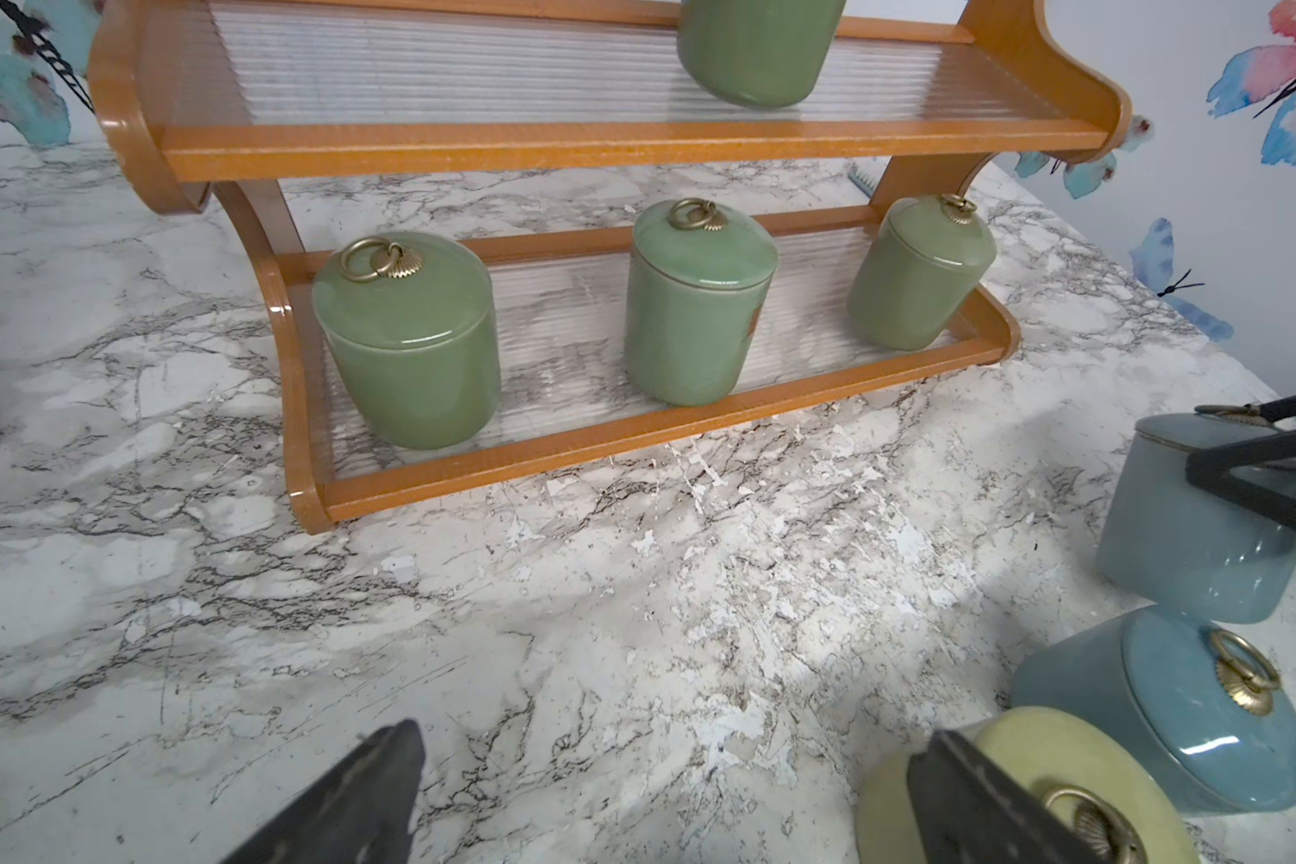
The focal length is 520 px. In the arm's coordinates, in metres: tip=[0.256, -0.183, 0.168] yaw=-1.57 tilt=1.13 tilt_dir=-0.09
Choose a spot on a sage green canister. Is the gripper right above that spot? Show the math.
Sage green canister: at (756, 36)
Where the gripper would land: (595, 824)
Gap right in the picture ≈ 0.037 m
Gap up in the picture ≈ 0.261 m
Picture right, in the arm's axes = (cos(yaw), sin(yaw)) = (cos(-1.57), sin(-1.57)) = (0.001, -1.000)
Picture up, in the arm's axes = (-sin(yaw), cos(yaw)) = (1.000, 0.001)
Move = gap right × picture right + gap up × picture up = 0.037 × (0.001, -1.000) + 0.261 × (1.000, 0.001) = (0.261, -0.037) m
Target = tip + move = (0.256, -0.183) + (0.261, -0.037) = (0.517, -0.220) m
Length of the move = √(0.261² + (-0.037)²) = 0.264 m
Lined up (within 0.02 m)? 0.264 ≥ 0.02, so no
